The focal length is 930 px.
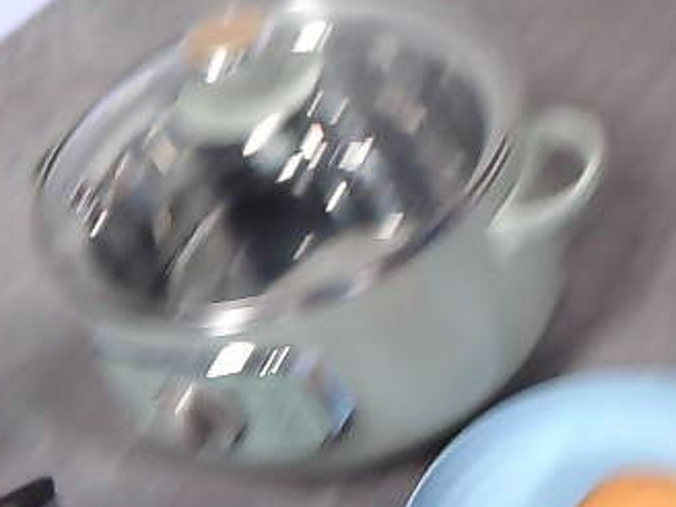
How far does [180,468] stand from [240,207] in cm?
14.7

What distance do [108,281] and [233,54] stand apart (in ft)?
0.403

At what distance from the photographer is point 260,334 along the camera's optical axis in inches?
14.54

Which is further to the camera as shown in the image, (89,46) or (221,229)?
(89,46)

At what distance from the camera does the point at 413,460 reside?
455 millimetres

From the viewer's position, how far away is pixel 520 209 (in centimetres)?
39.1

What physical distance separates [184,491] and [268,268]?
0.443 ft

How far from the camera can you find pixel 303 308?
363 millimetres

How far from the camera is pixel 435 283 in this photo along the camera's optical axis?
379 millimetres

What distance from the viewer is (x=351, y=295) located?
0.362 metres

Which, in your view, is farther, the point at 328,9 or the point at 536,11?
the point at 536,11

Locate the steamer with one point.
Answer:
(334, 227)

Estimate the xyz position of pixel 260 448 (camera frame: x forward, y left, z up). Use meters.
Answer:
(0.413, 0.035, -0.087)

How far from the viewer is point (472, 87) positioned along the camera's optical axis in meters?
0.439

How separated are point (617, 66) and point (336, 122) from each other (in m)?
0.224

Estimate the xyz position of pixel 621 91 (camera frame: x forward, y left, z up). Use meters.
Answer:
(0.602, -0.183, 0.104)

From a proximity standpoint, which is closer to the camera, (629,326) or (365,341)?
(365,341)

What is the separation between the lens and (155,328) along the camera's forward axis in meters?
0.387
